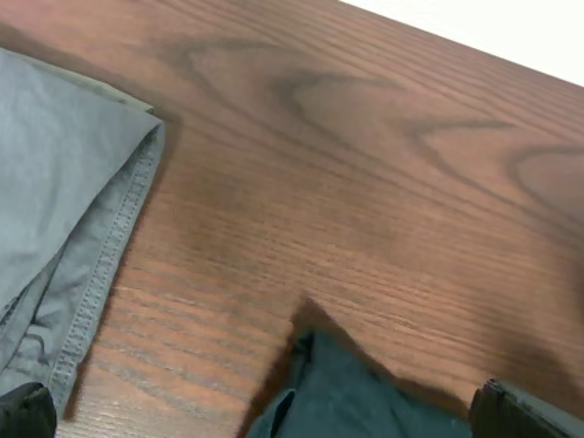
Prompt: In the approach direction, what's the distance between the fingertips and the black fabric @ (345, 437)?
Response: 14.2 cm

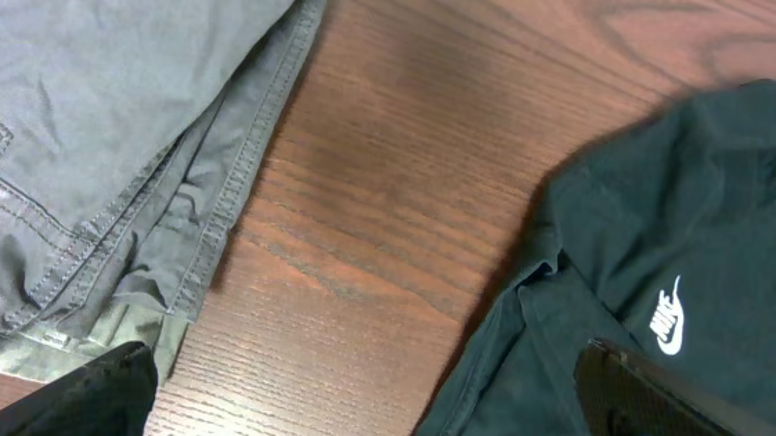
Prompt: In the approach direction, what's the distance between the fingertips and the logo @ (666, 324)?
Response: 15.5 cm

